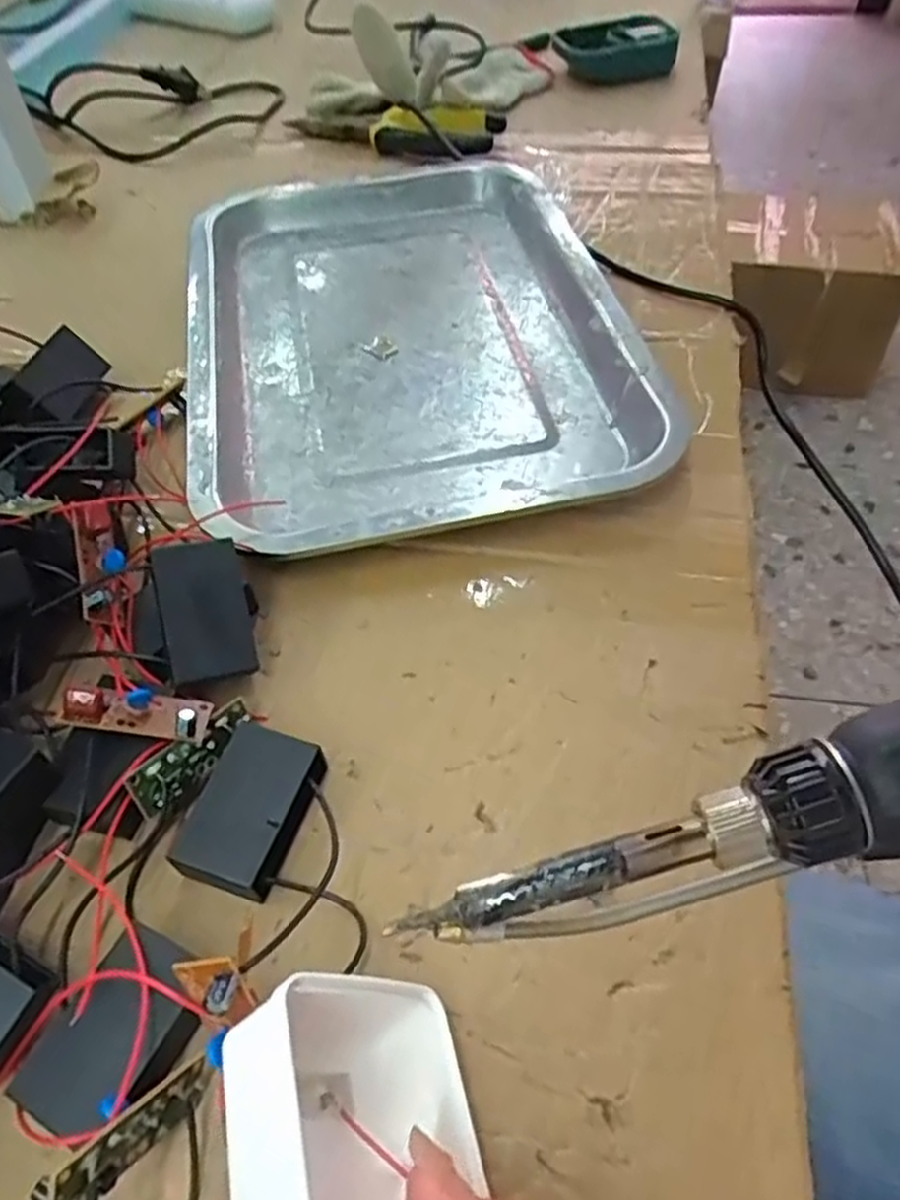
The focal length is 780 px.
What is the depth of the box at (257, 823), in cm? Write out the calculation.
Endpoints: (283, 733), (210, 885)
Real size ≈ 5.3 cm
Size in pixels = √((283 − 210)² + (885 − 733)²) = 169 px
Depth = focal length × real size ÷ size in pixels = 780 × 5.3 ÷ 169 = 24.5 cm
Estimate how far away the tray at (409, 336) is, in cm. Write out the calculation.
Endpoints: (187, 409), (688, 412)
Real size ≈ 25.7 cm
Size in pixels = √((688 − 187)² + (412 − 409)²) = 501 px
Depth = focal length × real size ÷ size in pixels = 780 × 25.7 ÷ 501 = 40.0 cm
